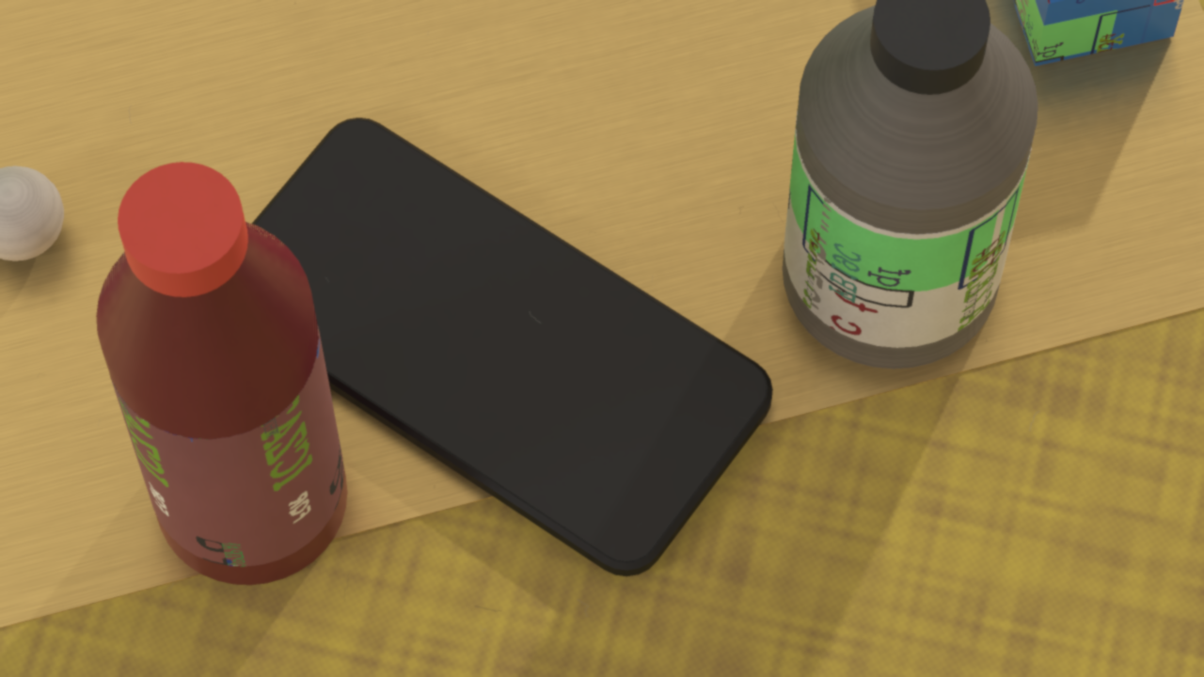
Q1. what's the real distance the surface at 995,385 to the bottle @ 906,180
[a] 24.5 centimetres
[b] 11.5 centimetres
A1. [b]

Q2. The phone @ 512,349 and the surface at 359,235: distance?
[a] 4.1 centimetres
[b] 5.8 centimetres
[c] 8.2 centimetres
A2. [b]

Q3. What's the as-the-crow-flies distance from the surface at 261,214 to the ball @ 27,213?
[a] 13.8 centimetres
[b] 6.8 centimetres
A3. [b]

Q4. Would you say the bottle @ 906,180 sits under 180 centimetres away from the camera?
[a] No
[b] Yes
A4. [b]

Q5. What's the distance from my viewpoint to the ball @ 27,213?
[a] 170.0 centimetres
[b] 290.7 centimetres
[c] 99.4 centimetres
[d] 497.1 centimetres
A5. [c]

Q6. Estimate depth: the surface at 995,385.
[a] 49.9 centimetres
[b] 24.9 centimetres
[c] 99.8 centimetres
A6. [c]

